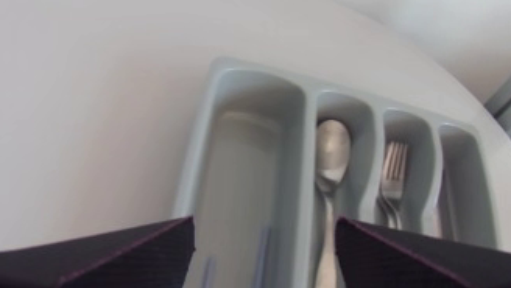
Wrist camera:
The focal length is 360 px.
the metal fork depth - 32.8cm
